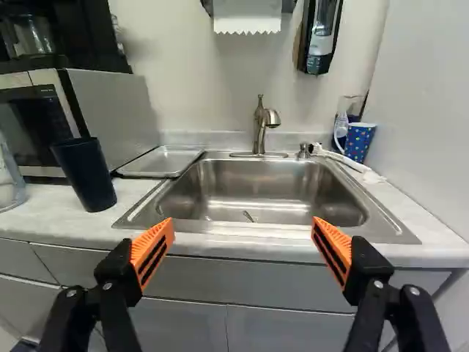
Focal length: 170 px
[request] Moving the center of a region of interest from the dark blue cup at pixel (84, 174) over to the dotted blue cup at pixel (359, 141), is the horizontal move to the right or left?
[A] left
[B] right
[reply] B
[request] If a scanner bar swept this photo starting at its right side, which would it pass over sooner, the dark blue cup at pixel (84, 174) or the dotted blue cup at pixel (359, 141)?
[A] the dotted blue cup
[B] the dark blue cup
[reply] A
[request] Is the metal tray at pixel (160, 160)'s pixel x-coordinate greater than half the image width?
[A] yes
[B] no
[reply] B
